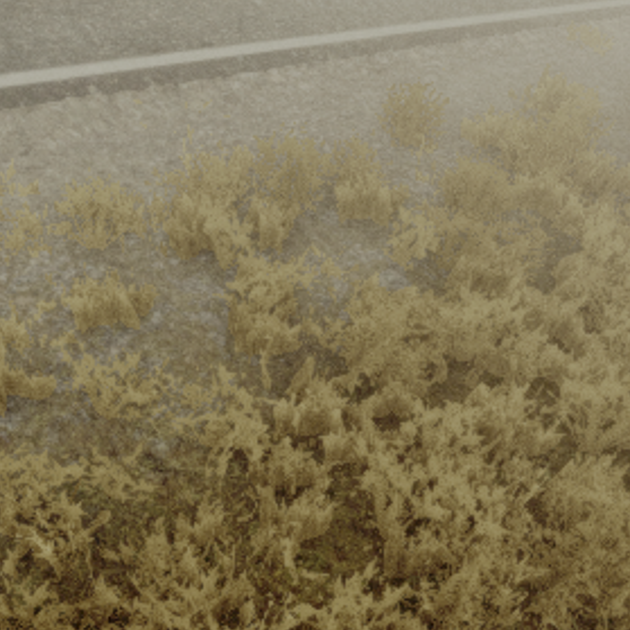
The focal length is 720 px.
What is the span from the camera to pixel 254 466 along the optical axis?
13.3 ft

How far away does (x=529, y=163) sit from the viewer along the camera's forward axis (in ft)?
22.0

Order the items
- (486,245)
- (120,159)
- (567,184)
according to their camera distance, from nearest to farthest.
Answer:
(486,245)
(120,159)
(567,184)

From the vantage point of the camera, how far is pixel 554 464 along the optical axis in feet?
14.9

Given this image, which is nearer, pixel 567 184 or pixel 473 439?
pixel 473 439

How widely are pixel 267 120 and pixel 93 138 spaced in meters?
1.59

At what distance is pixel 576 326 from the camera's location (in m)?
5.27

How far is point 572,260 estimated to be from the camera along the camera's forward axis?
19.4ft

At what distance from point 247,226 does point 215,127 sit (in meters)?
1.98

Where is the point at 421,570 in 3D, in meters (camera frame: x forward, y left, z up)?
(3.78, -0.59, -1.40)

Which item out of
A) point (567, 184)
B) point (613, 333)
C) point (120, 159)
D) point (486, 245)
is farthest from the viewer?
point (567, 184)

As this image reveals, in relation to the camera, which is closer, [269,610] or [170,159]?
[269,610]

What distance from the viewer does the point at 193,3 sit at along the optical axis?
834 centimetres

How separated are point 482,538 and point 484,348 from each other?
1.59m

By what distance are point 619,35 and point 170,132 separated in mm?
7499

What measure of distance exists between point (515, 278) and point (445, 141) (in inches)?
97.9

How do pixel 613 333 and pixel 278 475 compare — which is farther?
pixel 613 333

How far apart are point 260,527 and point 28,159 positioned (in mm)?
3700

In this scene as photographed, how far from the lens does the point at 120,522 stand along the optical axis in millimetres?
3872

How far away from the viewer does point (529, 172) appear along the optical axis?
6.34 meters

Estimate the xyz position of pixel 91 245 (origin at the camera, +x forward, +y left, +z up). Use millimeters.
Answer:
(5282, 1506, 451)

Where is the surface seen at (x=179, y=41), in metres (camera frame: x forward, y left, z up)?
(7.66, 1.28, 2.66)

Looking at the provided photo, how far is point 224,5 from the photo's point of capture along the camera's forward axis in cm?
845
